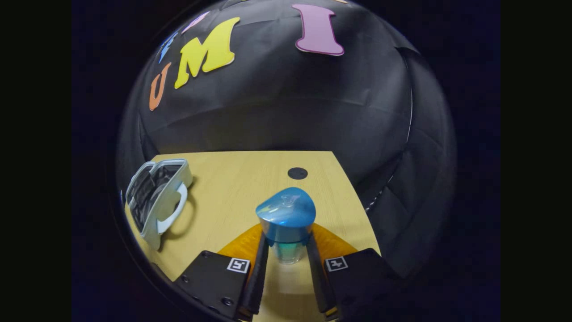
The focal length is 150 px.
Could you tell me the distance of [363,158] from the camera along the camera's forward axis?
46.2 centimetres

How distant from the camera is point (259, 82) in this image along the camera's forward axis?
34.3 cm

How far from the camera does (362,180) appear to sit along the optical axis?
509mm

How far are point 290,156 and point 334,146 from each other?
0.168 m

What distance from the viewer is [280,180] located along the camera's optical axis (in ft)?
1.064

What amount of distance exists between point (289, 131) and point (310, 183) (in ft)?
0.685

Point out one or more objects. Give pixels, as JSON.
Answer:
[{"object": "open suitcase", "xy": [154, 197]}]

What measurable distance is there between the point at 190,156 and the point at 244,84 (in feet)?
1.365

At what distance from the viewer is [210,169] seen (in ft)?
1.180

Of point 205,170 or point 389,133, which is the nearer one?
point 205,170

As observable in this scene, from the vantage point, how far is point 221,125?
41.8cm

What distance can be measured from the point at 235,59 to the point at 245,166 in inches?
16.36

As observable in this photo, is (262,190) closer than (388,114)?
Yes

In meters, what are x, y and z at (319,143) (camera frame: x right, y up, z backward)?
(0.107, 0.014, -0.446)

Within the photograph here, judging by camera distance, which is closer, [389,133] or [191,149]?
[389,133]

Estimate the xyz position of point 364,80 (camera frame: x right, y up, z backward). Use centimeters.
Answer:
(26.3, 26.6, -33.1)

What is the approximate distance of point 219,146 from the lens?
1.508 ft

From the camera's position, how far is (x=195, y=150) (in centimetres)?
47.7
